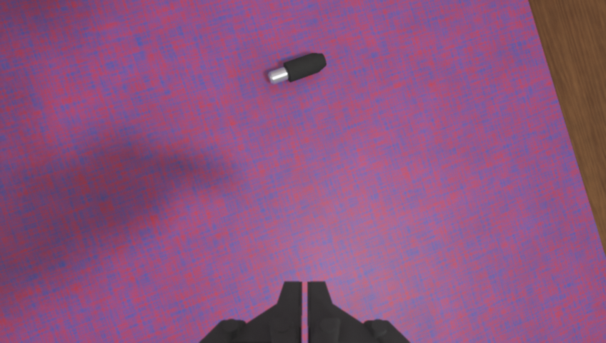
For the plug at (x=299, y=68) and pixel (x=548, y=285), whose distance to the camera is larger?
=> pixel (x=548, y=285)
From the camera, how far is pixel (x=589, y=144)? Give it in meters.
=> 1.367 meters
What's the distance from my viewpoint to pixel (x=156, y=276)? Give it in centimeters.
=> 29.3 centimeters
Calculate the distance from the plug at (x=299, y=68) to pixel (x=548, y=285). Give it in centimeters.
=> 28.1 centimeters
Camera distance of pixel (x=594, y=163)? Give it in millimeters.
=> 1370 millimeters
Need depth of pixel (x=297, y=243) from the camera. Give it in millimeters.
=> 311 millimeters
